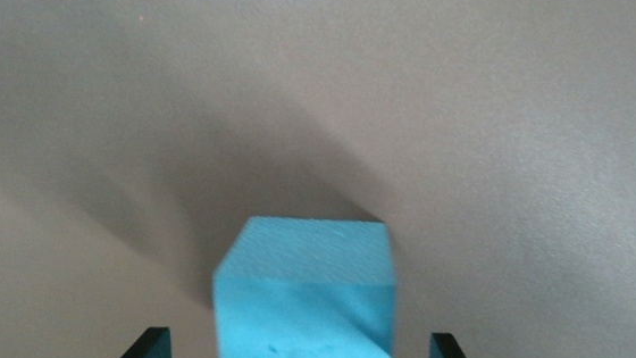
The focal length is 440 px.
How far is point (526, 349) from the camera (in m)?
0.205
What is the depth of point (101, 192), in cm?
19.8
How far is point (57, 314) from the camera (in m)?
0.218
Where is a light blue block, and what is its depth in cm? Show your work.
Pixel: (306, 285)
Edges: (217, 324), (392, 331)
Size in the image = sqrt((392 - 217)^2 + (331 - 324)^2) = 175 px
Actual size ≈ 5.7 cm
Distance = focal length * actual size / size in the image = 440 * 5.7 / 175 = 14.3 cm
